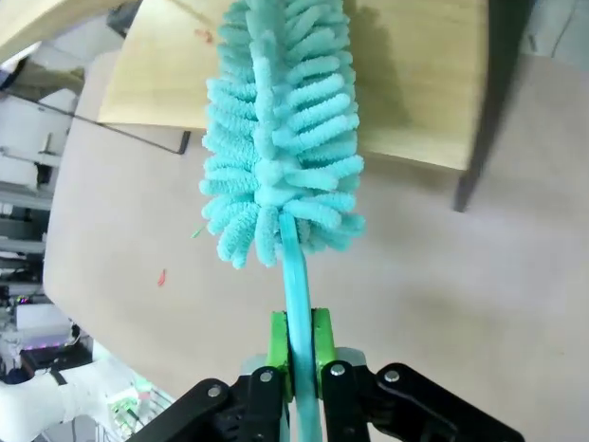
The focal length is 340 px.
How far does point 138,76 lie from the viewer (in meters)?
0.329

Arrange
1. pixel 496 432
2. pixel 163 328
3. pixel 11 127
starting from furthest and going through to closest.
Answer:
1. pixel 11 127
2. pixel 163 328
3. pixel 496 432

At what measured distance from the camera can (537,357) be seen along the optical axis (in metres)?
0.283

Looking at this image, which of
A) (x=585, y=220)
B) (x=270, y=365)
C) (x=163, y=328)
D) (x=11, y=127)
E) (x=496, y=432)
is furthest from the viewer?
(x=11, y=127)

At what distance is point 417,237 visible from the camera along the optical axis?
1.161ft

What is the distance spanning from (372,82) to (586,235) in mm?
288

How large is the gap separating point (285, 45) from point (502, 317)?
329mm

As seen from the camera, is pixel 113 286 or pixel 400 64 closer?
pixel 400 64

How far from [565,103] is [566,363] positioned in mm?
293

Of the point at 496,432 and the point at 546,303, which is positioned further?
the point at 546,303

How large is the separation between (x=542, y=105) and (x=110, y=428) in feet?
3.342

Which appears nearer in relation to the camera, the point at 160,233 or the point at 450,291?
the point at 450,291

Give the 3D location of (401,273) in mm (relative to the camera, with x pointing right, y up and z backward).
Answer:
(117, -57, -357)

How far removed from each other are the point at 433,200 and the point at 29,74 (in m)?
2.457

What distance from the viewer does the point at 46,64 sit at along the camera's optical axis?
5.470 ft

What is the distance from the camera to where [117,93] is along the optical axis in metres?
0.342

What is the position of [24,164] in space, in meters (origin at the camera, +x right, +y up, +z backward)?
(-2.263, 0.490, -2.209)

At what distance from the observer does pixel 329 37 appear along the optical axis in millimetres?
156

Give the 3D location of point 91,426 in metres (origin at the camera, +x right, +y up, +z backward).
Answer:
(-1.694, -1.700, -2.125)

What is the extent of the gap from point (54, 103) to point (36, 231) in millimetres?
1002

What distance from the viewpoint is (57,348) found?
1.720 m

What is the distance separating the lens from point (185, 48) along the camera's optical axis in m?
0.302

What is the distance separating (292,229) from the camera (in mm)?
142
